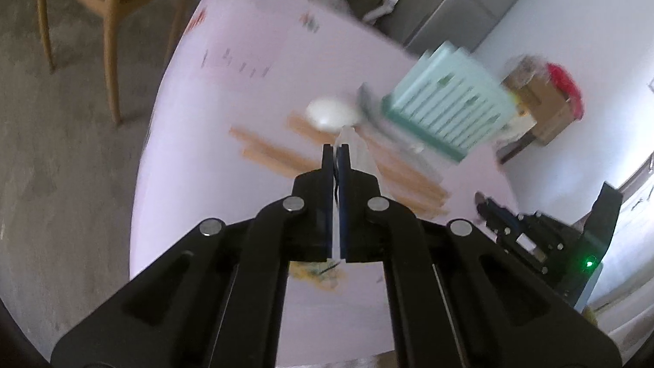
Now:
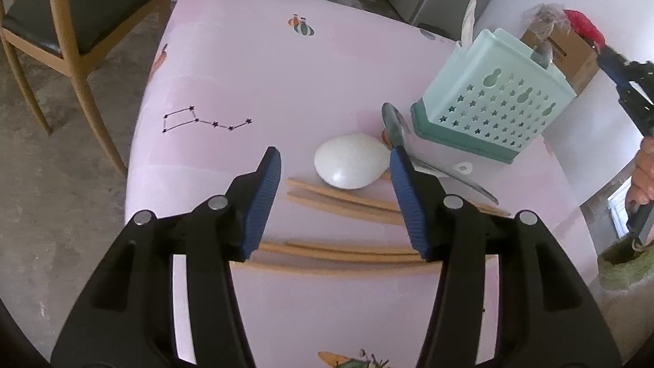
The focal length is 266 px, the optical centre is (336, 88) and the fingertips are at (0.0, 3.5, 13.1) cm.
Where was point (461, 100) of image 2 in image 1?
[419, 94]
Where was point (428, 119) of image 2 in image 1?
[393, 106]
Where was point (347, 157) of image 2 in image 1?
[331, 112]
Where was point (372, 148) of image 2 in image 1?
[350, 110]
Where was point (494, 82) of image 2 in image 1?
[447, 84]
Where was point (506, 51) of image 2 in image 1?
[460, 61]
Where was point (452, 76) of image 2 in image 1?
[415, 75]
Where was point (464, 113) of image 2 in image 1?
[420, 106]
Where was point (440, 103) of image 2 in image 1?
[404, 94]
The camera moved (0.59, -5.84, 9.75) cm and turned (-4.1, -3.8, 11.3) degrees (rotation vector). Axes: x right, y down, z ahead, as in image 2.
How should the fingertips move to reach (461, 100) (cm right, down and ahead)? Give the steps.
In image 1: (419, 94)
Lens distortion: small
Corrected for the turn = (419, 94) rotated by (4.1, 3.8, -11.3) degrees = (437, 56)
Disparity in y = 56 - 100 = -44 px
Pixels from centre = 56 - 88 = -32 px
Depth = (focal length * move down - pixels from centre * move ahead) / disparity = (266 * (-5.84) - (-32) * 9.75) / (-44) = (-1553.44 - (-312)) / (-44) = -1241.44 / (-44) = 28.2 cm
Right of the camera ~ 14.3 cm
Down from the camera ~ 1.4 cm
Offset = (right, down, depth) - fingertips = (14.3, 1.4, 28.2) - (0.0, 3.5, 13.1) = (14.3, -2.1, 15.1) cm
Between the fingers? no
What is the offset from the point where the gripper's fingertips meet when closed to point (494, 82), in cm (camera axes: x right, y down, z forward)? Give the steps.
In image 1: (447, 84)
Lens distortion: large, but it mostly cancels out here
Corrected for the turn = (447, 84) rotated by (4.1, 3.8, -11.3) degrees = (464, 40)
Disparity in y = 40 - 82 = -42 px
Pixels from centre = 40 - 88 = -48 px
Depth = (focal length * move down - pixels from centre * move ahead) / disparity = (266 * (-5.84) - (-48) * 9.75) / (-42) = (-1553.44 - (-468)) / (-42) = -1085.44 / (-42) = 25.8 cm
Right of the camera ~ 17.5 cm
Down from the camera ~ -0.6 cm
Offset = (right, down, depth) - fingertips = (17.5, -0.6, 25.8) - (0.0, 3.5, 13.1) = (17.5, -4.1, 12.7) cm
Between the fingers? no
